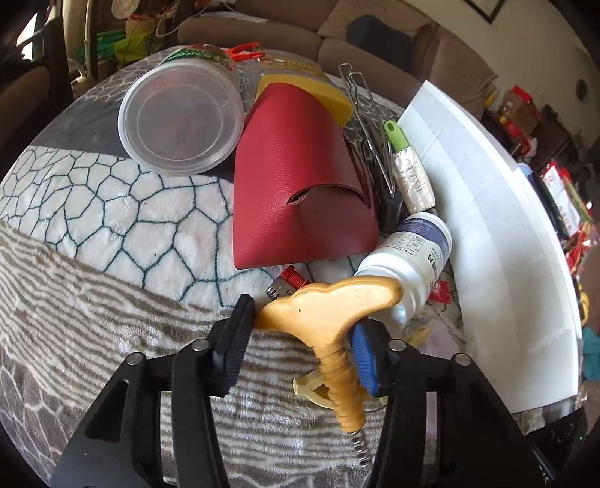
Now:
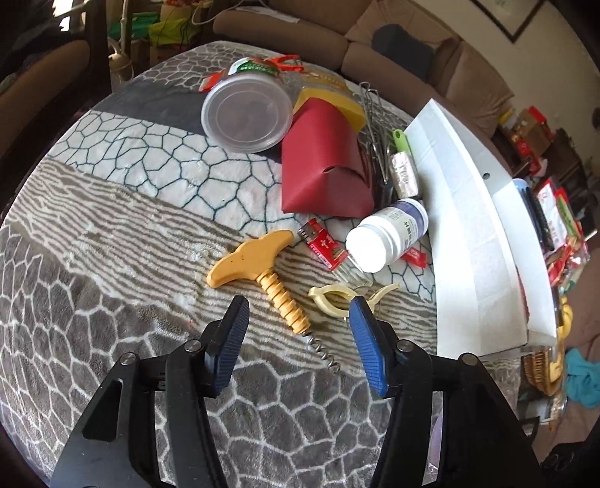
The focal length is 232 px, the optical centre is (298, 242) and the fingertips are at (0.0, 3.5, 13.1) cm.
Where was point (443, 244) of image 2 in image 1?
[471, 268]
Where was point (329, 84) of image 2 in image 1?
[299, 69]
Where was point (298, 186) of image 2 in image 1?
[256, 224]
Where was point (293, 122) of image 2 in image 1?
[247, 122]
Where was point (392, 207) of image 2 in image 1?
[406, 232]
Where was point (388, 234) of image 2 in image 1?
[406, 280]
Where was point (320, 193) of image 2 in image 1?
[293, 232]
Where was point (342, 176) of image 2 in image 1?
[327, 200]
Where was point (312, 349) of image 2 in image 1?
[306, 452]
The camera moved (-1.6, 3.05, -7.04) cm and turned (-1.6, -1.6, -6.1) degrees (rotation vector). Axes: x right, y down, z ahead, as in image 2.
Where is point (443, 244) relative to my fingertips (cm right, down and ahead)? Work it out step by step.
In image 1: (471, 268)
Lens distortion: too large to triangulate
Depth ≈ 22.5 cm
Right of the camera ≈ 16.3 cm
Down from the camera ≈ 0.2 cm
From the fingertips = (right, down, depth) − fingertips = (16.3, 0.2, 22.5) − (0.0, 3.5, 13.1) = (16.3, -3.3, 9.4) cm
If I closed now, would that point be between the fingertips? no
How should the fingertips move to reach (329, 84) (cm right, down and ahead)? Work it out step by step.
In image 1: (299, 69)
Lens distortion: large, but it mostly cancels out here
Corrected for the turn = (299, 69) rotated by (1.6, 1.6, 6.1) degrees = (325, 60)
Disparity in y = 60 − 84 = -24 px
Pixels from centre = 60 − 242 = -182 px
Depth = (focal length × move down − pixels from centre × move ahead) / disparity = (232 × 3.05 − (-182) × (-7.04)) / (-24) = (707.6 − 1281.28) / (-24) = -573.68 / (-24) = 23.9 cm
Right of the camera ≈ 3.9 cm
Down from the camera ≈ -19.7 cm
From the fingertips = (right, down, depth) − fingertips = (3.9, -19.7, 23.9) − (0.0, 3.5, 13.1) = (3.9, -23.2, 10.8) cm
If I closed now, would that point be between the fingertips? no
